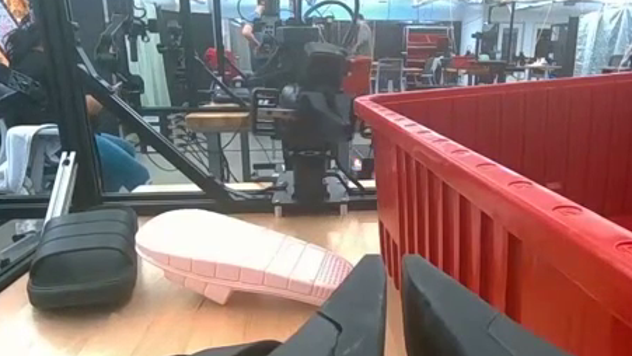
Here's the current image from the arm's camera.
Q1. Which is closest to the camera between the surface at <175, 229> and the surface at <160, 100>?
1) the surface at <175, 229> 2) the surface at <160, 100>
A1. 1

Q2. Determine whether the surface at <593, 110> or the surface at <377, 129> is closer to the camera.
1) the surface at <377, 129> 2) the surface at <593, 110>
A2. 1

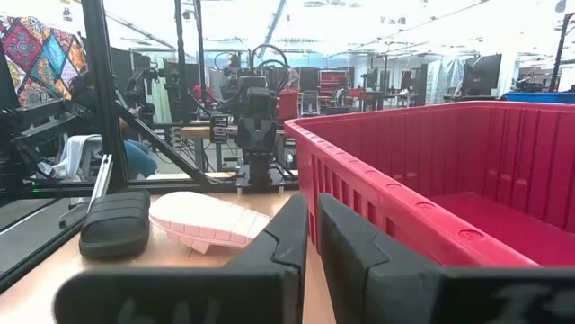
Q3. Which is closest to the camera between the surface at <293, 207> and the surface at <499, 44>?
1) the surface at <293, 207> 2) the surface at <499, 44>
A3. 1

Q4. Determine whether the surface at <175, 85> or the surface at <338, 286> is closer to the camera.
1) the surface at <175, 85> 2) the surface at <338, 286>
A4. 2

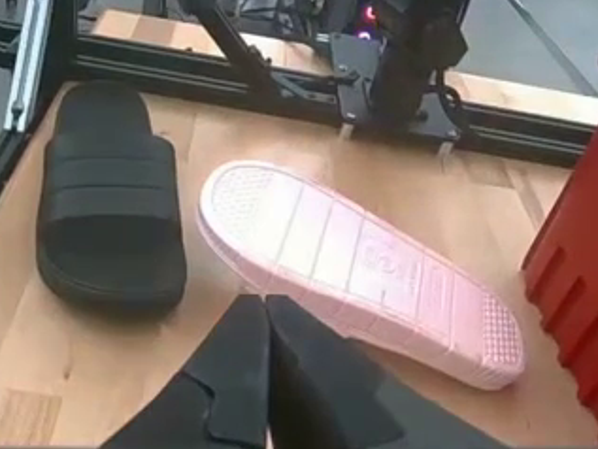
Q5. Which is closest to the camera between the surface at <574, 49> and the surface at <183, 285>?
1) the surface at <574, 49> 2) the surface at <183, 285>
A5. 2

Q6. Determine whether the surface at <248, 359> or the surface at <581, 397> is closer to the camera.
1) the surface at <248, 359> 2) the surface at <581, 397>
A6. 1

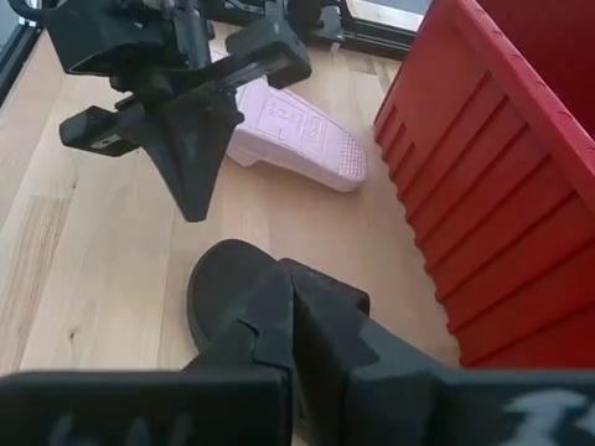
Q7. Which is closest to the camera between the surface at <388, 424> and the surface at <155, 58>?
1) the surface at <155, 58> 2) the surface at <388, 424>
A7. 2

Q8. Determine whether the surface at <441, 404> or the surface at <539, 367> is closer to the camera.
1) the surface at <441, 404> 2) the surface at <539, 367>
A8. 1

